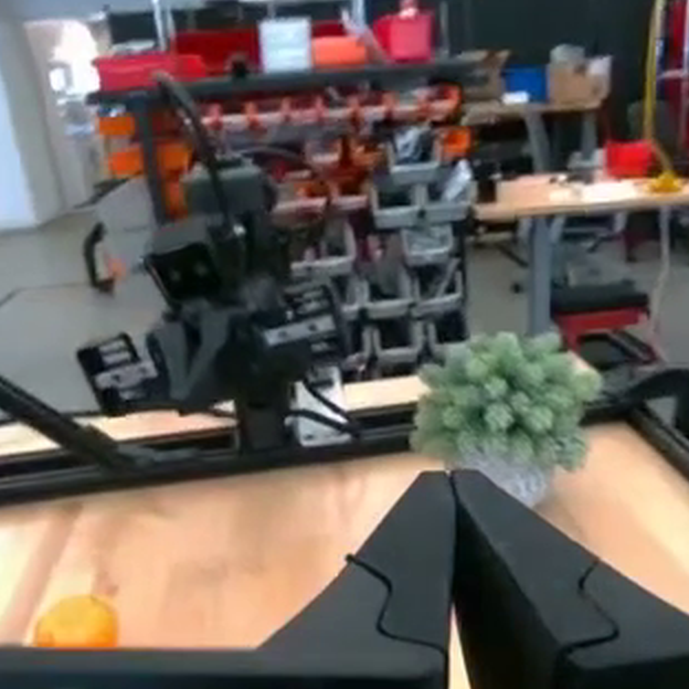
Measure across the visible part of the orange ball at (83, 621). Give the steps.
Physical size ≈ 4.9 cm
Endpoints: (38, 621), (118, 621)
Apparent size = 118 - 38 = 80 px
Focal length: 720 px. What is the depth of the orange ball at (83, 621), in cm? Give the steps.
Depth = focal length × physical size / apparent size = 720 × 4.9 / 80 = 44.1 cm
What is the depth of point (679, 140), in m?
3.564
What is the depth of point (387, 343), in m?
2.241
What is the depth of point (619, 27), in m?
3.531
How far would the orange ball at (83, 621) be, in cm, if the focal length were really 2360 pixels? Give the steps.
Depth = focal length × physical size / apparent size = 2360 × 4.9 / 80 = 144.6 cm
